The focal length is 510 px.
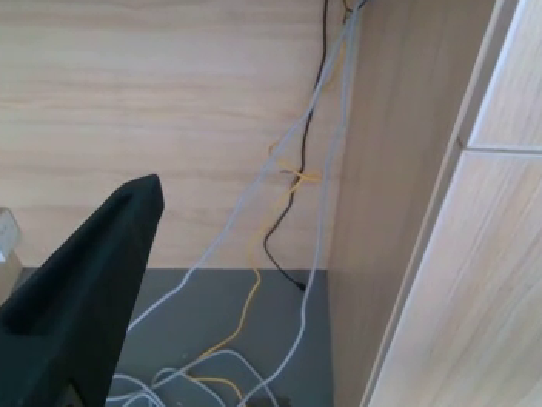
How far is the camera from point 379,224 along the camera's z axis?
0.574 metres

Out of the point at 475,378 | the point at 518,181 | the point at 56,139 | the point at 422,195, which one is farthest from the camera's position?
the point at 56,139

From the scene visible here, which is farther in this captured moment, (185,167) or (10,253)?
(10,253)

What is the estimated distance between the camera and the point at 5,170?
977 millimetres

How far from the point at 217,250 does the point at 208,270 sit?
0.057 m

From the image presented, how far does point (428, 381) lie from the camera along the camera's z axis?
1.858 feet

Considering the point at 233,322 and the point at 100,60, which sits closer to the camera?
the point at 100,60

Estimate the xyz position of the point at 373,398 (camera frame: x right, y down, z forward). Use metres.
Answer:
(0.125, 0.239, 0.604)

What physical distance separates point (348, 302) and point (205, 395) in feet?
1.210

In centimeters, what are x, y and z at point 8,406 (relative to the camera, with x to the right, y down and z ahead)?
(-3.7, 2.9, 7.4)

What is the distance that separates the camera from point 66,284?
0.096 m

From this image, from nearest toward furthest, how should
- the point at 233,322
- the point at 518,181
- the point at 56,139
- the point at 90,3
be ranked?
the point at 518,181, the point at 90,3, the point at 56,139, the point at 233,322

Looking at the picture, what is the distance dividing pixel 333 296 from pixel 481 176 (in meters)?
0.673

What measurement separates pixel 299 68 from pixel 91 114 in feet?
1.170

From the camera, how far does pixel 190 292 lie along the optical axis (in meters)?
1.104

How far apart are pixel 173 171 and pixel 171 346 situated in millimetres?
353

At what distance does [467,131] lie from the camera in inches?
13.26

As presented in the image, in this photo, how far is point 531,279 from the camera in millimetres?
431

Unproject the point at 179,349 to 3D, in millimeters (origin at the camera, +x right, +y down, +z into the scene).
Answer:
(-181, 294, 1031)

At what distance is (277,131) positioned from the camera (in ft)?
2.877

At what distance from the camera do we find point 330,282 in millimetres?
1065

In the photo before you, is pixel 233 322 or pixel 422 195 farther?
pixel 233 322

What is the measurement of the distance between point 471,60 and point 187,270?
91.1 cm
